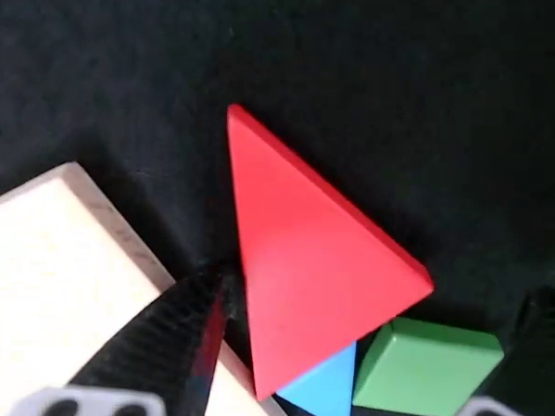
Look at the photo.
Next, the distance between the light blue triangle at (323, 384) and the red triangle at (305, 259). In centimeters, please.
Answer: 5.0 cm
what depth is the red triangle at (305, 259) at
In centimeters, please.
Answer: 10.5 cm
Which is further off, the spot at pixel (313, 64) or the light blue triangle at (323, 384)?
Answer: the light blue triangle at (323, 384)
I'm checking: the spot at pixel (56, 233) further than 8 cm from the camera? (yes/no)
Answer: yes
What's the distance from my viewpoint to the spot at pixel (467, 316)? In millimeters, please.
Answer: 129 mm
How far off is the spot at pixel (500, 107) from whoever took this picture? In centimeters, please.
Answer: 9.3 cm
